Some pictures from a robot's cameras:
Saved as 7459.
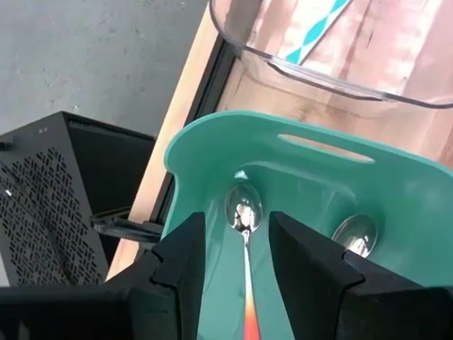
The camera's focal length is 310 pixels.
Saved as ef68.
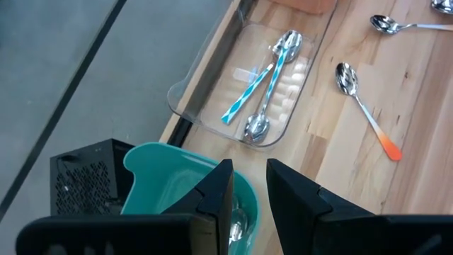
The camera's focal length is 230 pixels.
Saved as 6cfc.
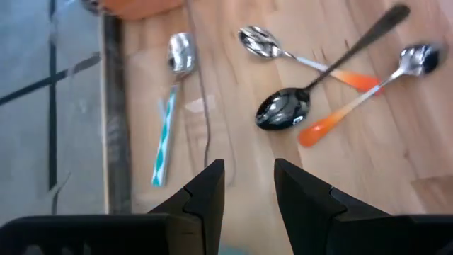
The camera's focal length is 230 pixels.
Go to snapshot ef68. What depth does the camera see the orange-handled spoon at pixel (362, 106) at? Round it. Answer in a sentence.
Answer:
The distance between the camera and the orange-handled spoon at pixel (362, 106) comes out to 14 inches.
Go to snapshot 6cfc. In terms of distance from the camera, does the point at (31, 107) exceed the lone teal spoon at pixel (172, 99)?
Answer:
yes
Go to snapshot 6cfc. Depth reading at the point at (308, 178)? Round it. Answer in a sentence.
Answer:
The point at (308, 178) has a depth from the camera of 3 inches.
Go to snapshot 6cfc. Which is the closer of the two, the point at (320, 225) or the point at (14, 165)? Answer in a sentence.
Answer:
The nearer to the camera, of the point at (320, 225) and the point at (14, 165), is the point at (320, 225).
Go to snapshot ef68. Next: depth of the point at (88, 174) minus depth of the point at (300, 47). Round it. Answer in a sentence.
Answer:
The extra depth of the point at (88, 174) over the point at (300, 47) is 13 inches.
